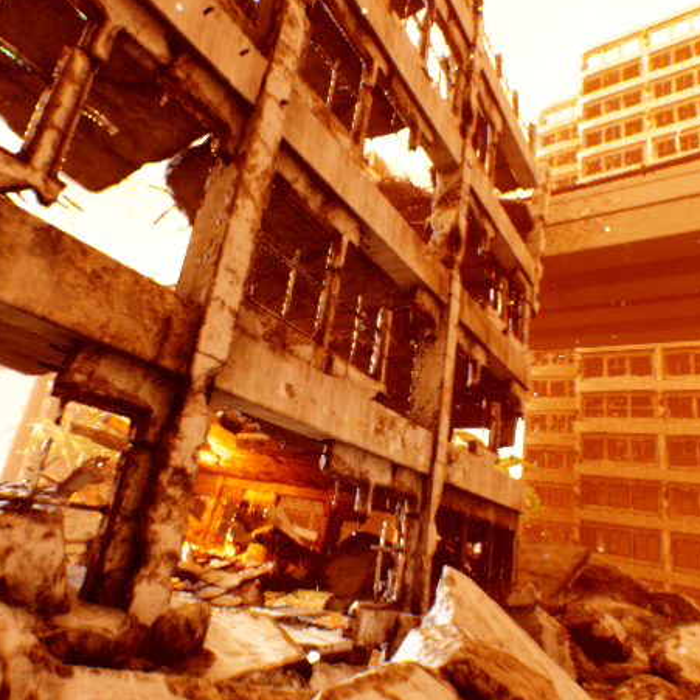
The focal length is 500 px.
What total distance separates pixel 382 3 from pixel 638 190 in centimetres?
1858

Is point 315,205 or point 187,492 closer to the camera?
point 187,492

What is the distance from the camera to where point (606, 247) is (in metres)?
22.8

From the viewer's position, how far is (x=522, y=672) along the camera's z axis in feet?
14.4

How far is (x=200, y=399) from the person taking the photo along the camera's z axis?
4.37 m

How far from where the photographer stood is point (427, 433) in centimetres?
812

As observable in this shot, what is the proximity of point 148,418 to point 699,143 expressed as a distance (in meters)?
48.2

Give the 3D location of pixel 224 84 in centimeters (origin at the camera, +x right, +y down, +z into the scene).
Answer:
(-130, -269, 499)

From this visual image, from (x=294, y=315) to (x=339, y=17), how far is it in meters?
5.81

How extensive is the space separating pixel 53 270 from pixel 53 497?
182 cm

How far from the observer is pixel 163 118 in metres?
5.91

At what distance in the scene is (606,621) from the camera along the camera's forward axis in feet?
30.3

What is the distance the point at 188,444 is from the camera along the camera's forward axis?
4172mm

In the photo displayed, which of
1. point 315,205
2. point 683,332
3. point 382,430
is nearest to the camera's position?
point 315,205

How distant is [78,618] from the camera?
325cm

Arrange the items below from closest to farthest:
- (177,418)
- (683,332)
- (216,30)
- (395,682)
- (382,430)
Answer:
(395,682) → (177,418) → (216,30) → (382,430) → (683,332)

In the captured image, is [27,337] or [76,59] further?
[27,337]

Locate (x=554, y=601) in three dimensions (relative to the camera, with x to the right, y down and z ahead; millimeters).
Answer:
(3534, 4408, 8964)

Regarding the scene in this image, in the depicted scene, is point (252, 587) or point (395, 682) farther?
point (252, 587)

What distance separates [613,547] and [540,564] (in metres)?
38.3

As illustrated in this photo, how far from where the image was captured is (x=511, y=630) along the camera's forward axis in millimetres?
6099

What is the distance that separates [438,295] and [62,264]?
255 inches

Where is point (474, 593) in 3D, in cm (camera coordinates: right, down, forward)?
(155, 311, 644)
